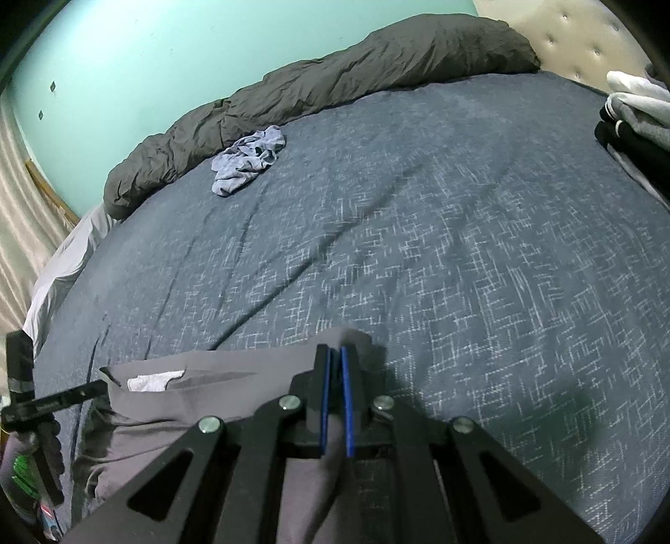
The z-distance from the camera to the crumpled light blue garment at x=247, y=160 is 17.0 inches.
In camera coordinates, the rolled dark grey duvet at x=335, y=84 has a depth of 22.3 inches.
The scene depth at the grey garment at x=188, y=401 is 5.9 inches.
In this image, the depth of the point at x=480, y=375 is roughly 4.8 inches.
The depth offset of the point at x=228, y=325 relative to the point at x=468, y=326 is 2.6 inches.
The range from the camera to the point at x=515, y=252 is 6.1 inches.
